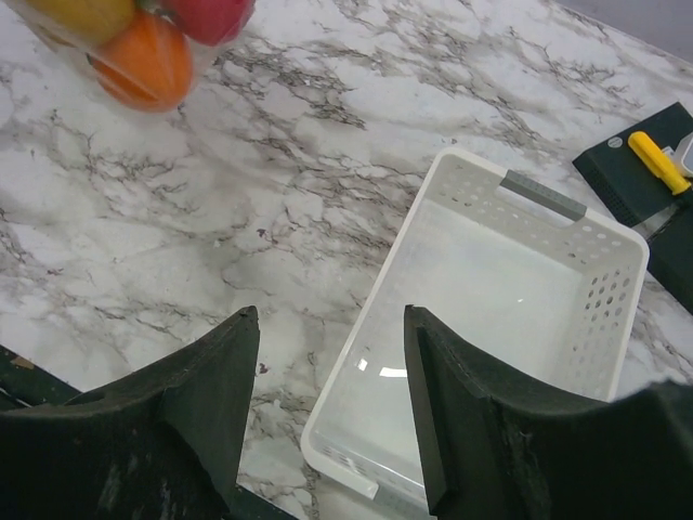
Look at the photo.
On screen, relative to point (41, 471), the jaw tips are higher.
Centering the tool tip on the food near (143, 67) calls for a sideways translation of 128 millimetres left.
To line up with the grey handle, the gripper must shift right.
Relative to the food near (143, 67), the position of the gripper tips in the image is lower.
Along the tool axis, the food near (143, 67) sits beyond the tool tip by 194 millimetres.
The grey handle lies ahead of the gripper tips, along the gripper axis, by 222 millimetres.
